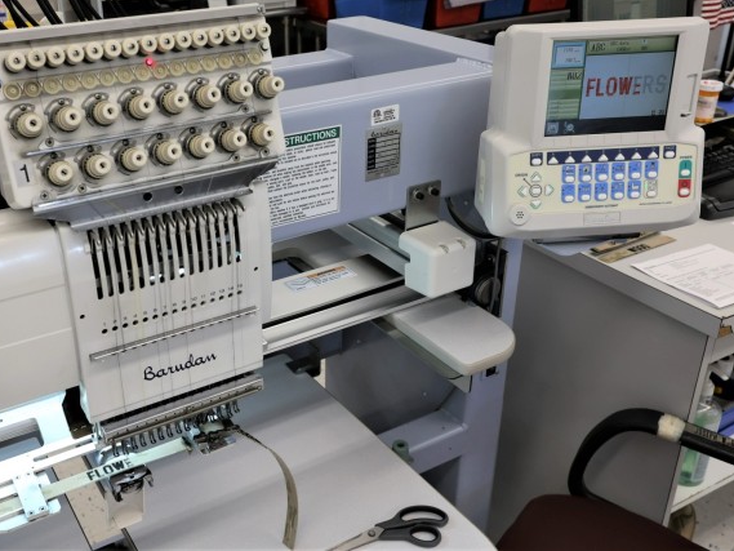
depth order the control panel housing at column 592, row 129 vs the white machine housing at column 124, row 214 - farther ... the control panel housing
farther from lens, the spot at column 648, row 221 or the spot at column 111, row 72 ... the spot at column 648, row 221
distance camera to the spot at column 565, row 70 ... 174 cm
